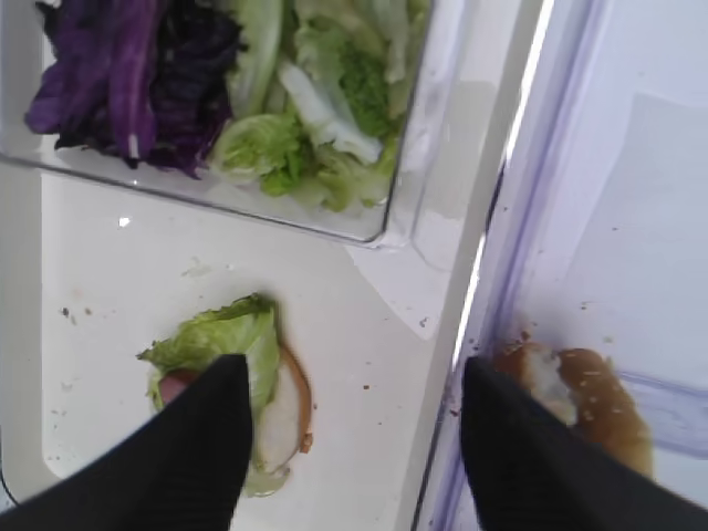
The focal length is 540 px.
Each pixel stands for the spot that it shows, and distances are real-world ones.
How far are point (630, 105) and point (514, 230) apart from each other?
0.233 feet

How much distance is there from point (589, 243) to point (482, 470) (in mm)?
176

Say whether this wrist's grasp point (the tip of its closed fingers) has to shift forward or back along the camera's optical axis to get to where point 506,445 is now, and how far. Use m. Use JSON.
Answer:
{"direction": "back", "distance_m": 0.030}

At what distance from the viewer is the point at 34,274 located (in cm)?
31.6

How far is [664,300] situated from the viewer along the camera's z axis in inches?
9.84

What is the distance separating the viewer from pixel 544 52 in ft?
0.767

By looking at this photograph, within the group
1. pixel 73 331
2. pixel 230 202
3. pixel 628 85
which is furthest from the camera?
pixel 73 331

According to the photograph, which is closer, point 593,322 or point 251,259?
point 593,322

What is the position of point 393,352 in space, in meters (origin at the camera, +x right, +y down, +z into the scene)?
(0.019, 0.055, 0.284)

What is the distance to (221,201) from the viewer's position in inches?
11.12

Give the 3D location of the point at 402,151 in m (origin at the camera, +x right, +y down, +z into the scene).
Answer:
(0.020, -0.043, 0.238)

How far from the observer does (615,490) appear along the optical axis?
0.070m

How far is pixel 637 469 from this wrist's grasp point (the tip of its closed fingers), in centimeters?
12.7

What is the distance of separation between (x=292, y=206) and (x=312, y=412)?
11.8cm

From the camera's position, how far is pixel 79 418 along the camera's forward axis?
0.342 m

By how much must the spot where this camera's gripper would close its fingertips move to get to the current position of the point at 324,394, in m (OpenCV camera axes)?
(-0.018, 0.048, 0.180)

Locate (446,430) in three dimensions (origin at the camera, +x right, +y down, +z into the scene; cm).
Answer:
(4.8, 9.8, 29.2)

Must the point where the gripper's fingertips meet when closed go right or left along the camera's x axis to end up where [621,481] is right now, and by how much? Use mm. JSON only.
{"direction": "right", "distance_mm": 35}

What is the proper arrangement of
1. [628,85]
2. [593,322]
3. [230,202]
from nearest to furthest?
1. [628,85]
2. [593,322]
3. [230,202]

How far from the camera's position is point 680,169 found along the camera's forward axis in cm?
23.4

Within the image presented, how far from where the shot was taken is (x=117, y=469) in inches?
2.97

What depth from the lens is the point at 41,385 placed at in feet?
1.120

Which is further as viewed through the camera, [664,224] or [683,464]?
[683,464]

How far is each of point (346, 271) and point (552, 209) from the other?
0.341ft

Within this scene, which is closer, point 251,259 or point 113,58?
point 113,58

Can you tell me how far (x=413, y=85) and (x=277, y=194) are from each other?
81 mm
